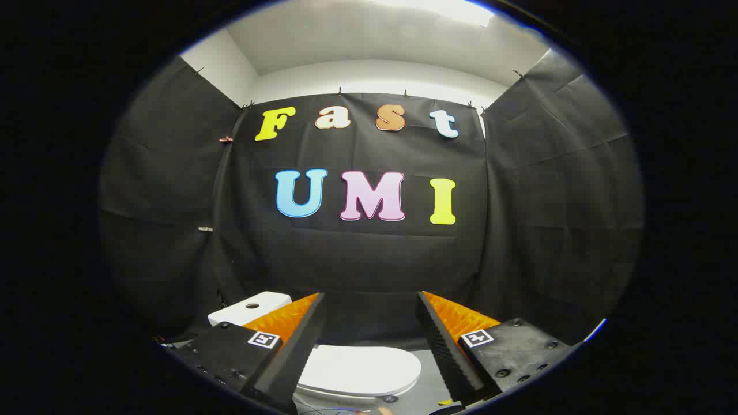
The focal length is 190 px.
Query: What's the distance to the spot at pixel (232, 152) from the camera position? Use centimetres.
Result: about 104.2 cm
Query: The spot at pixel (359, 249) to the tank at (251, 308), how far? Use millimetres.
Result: about 636 mm
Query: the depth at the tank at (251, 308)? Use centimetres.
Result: about 43.3 cm
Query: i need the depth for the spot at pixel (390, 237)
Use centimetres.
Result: about 98.3 cm
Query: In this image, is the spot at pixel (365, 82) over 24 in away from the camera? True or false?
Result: true
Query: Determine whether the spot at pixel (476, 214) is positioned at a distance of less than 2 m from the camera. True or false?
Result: true
